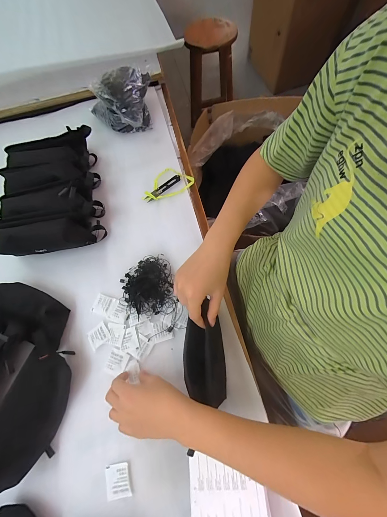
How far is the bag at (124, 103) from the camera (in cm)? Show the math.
Endpoints: (122, 66), (122, 133)
Actual size ≈ 18.5 cm
Apparent size = 133 − 66 = 67 px
Focal length ≈ 220 px
Depth = focal length × actual size ÷ apparent size = 220 × 18.5 ÷ 67 = 60.7 cm
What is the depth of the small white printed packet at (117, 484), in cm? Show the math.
Endpoints: (115, 463), (119, 499)
Actual size ≈ 5.5 cm
Apparent size = √((119 − 115)² + (499 − 463)²) = 36 px
Depth = focal length × actual size ÷ apparent size = 220 × 5.5 ÷ 36 = 33.6 cm
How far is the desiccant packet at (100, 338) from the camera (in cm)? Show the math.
Endpoints: (89, 342), (107, 329)
Actual size ≈ 4.4 cm
Apparent size = √((107 − 89)² + (342 − 329)²) = 22 px
Depth = focal length × actual size ÷ apparent size = 220 × 4.4 ÷ 22 = 44.0 cm
